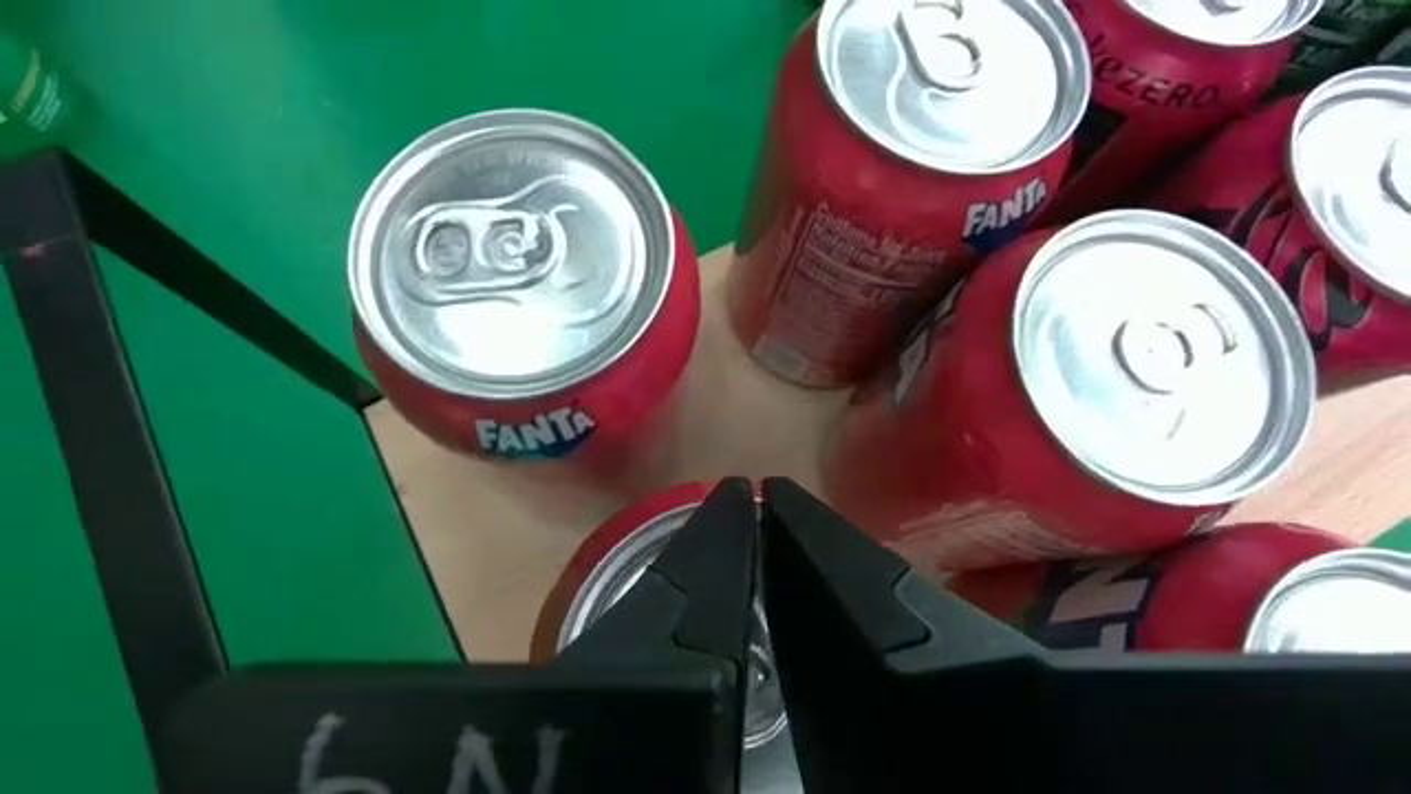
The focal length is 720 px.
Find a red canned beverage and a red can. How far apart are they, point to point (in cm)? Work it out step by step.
Red canned beverage: at (521, 256), depth ≈ 12.0 cm
Red can: at (1295, 184), depth ≈ 13.6 cm
Difference in the image plane ≈ 14.5 cm
Depth difference = 13.6 − 12.0 = 1.6 cm
Distance = √(difference in the image plane² + depth difference²) = √(14.5² + 1.6²) = 14.6 cm
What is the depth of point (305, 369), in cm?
19.8
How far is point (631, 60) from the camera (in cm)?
33.0
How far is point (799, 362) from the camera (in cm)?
22.0
